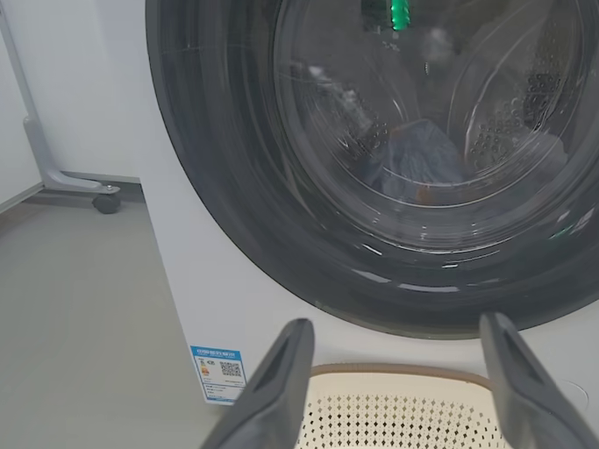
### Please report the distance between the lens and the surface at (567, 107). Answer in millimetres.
It's roughly 362 millimetres from the lens.

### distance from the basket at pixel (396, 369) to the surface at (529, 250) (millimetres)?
The distance is about 225 millimetres.

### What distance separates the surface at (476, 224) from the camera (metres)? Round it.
Around 0.42 metres.

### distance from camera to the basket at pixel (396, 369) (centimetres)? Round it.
That's 51 centimetres.

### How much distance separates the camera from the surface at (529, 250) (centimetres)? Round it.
Depth: 39 centimetres.

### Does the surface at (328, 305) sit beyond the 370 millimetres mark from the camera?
yes

